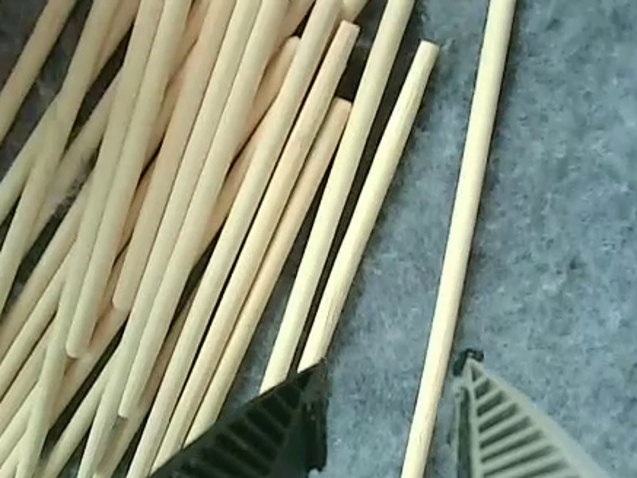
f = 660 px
[request] Depth reading at the single chopstick at x=454, y=267? Answer in a sentence.
[reply] Relative to the camera, the single chopstick at x=454, y=267 sits at a depth of 6.2 inches.
[request] I'd like the distance from the camera to point x=165, y=305. Answer in a sentence.
[reply] From the look of it, point x=165, y=305 is 6.8 inches from the camera.
[request] what is distance of point x=206, y=89 to the camera
Answer in a sentence.
[reply] The range from the camera to point x=206, y=89 is 6.4 inches.
[request] Guess how far point x=244, y=82 is from the lens. Answer in a sentence.
[reply] In this image, the depth of point x=244, y=82 is roughly 6.3 inches.
